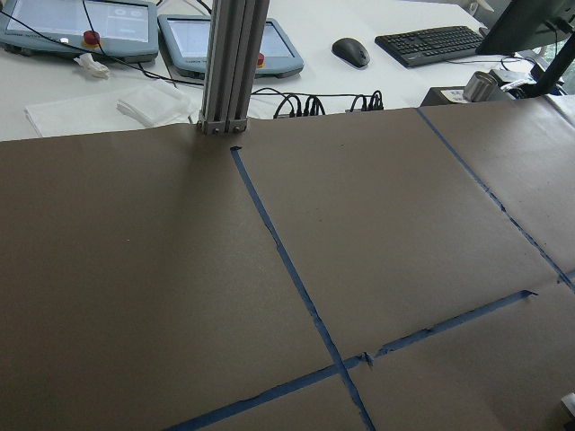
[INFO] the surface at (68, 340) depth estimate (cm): 39.4
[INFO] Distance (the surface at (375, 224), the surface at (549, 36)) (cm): 88.6
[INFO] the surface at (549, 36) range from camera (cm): 108.3
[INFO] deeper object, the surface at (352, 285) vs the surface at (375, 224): surface at (375, 224)
